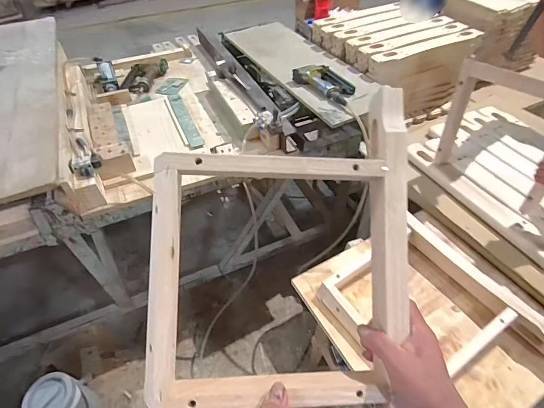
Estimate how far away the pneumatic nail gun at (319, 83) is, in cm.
111.7
